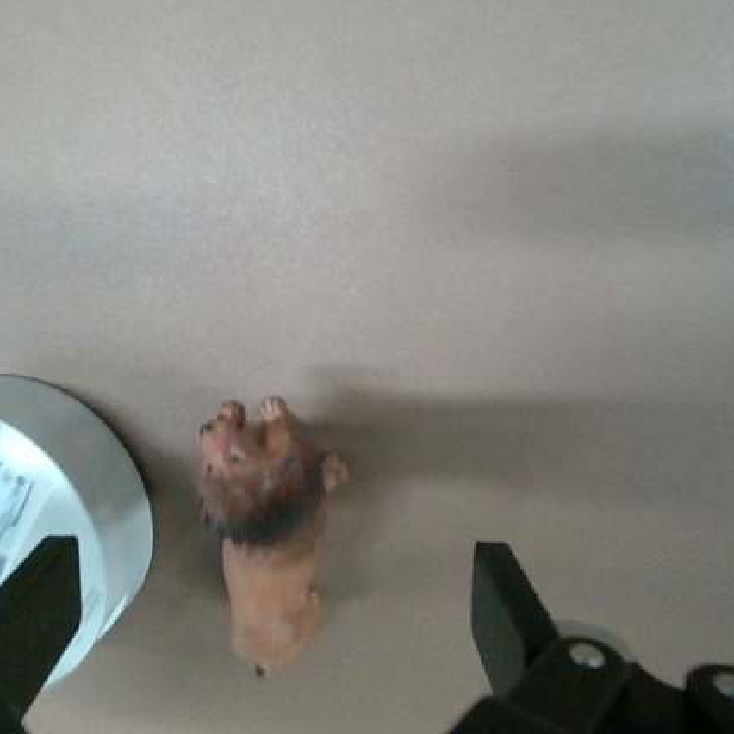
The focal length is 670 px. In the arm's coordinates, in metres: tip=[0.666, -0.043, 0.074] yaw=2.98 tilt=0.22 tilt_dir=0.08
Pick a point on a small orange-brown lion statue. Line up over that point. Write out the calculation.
Small orange-brown lion statue: at (266, 483)
Going straight down, the gripper lands at: (300, 537)
Error right in the picture ≈ -0.007 m
Error up in the picture ≈ 0.019 m
Picture right, in the arm's axes = (cos(yaw), sin(yaw)) = (cos(2.98), sin(2.98)) = (-0.987, 0.161)
Picture up, in the arm's axes = (-sin(yaw), cos(yaw)) = (-0.161, -0.987)
Move = error right × picture right + error up × picture up = -0.007 × (-0.987, 0.161) + 0.019 × (-0.161, -0.987) = (0.004, -0.020) m
Target = tip + move = (0.666, -0.043) + (0.004, -0.020) = (0.670, -0.063) m
Length of the move = √(0.004² + (-0.020)²) = 0.02040 m
Already lined up (within 0.02 m)? 0.02040 ≥ 0.02, so no
